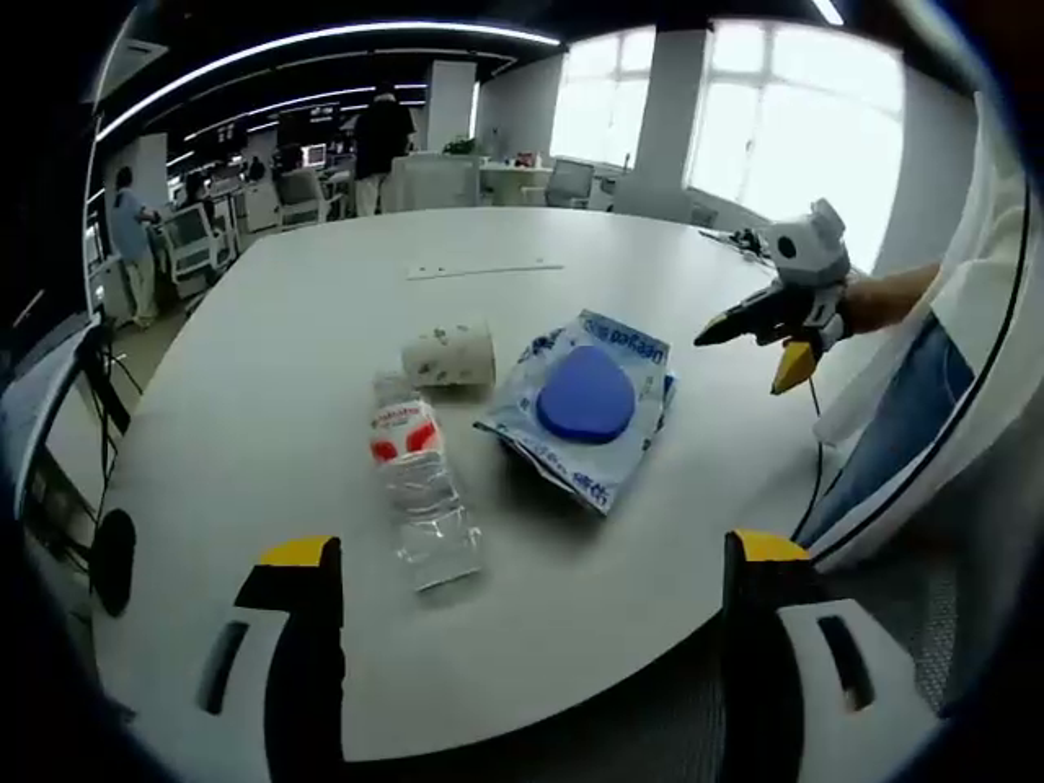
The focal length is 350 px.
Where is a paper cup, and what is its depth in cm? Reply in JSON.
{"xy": [451, 354], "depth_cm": 29.0}
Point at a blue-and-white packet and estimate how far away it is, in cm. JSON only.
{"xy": [589, 472], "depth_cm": 22.5}
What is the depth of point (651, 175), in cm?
256.6
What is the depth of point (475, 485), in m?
0.250
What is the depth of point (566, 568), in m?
0.206
